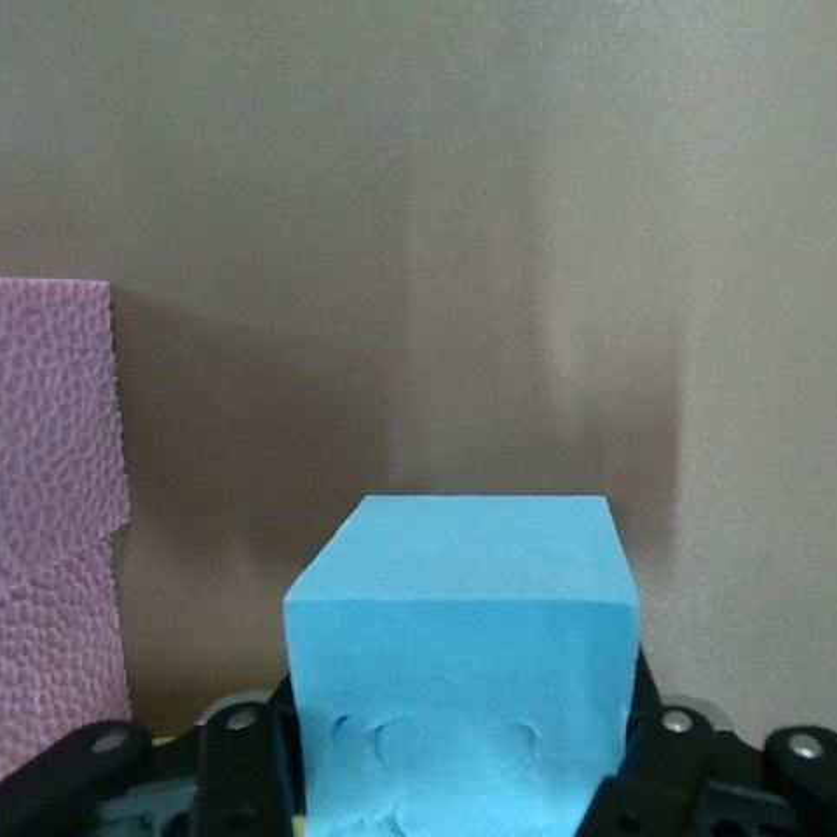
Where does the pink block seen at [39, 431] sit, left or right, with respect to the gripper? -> With the gripper as reference, the pink block seen at [39, 431] sits to the left.
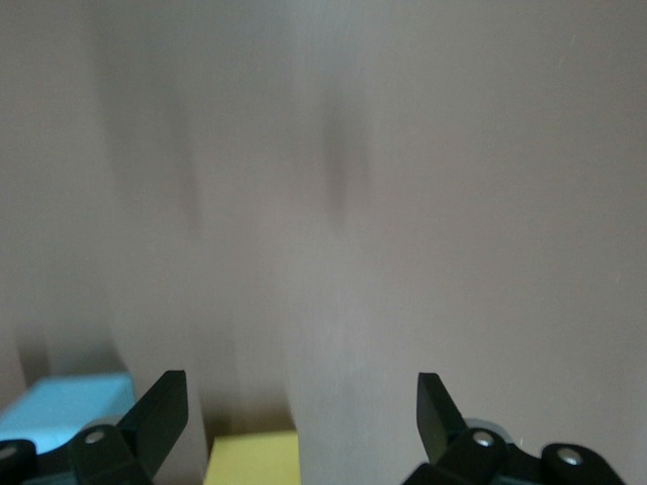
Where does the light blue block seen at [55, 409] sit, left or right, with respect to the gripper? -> With the gripper as reference, the light blue block seen at [55, 409] sits to the left.
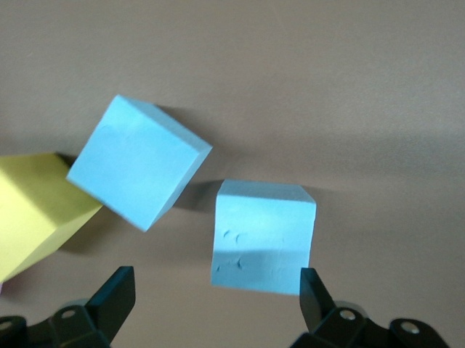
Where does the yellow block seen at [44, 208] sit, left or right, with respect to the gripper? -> With the gripper as reference, the yellow block seen at [44, 208] sits to the left.
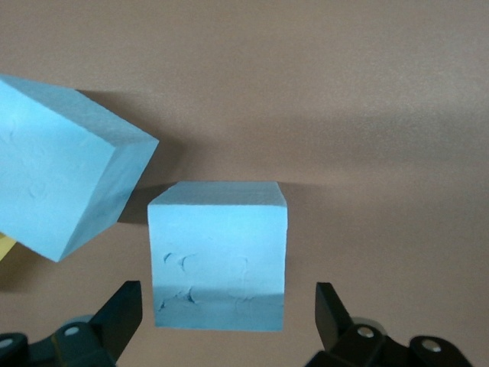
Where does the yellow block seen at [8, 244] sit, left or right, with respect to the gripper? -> With the gripper as reference, the yellow block seen at [8, 244] sits to the left.
